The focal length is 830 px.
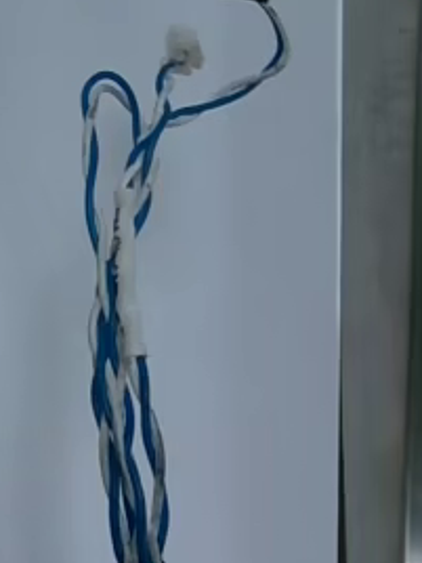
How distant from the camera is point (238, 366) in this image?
19.2cm

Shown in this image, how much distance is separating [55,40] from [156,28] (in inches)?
0.85

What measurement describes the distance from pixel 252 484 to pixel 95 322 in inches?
2.13

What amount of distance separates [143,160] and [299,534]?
96 mm

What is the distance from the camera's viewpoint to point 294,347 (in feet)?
0.634

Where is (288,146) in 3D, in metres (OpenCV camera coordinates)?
(0.017, -0.030, 0.185)

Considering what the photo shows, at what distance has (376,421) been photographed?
180mm

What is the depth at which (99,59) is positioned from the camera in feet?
0.577

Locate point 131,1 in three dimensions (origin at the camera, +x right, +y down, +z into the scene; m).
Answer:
(-0.017, -0.059, 0.175)

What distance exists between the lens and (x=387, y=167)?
172 millimetres

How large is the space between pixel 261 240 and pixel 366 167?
28mm

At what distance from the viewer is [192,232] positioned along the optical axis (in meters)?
0.185

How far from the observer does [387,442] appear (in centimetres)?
17.7

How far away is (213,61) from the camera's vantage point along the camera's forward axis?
18.0 cm

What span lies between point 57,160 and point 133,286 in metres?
0.032

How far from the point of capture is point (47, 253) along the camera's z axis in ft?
0.595

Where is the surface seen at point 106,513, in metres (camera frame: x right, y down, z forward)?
(-0.025, 0.055, 0.194)
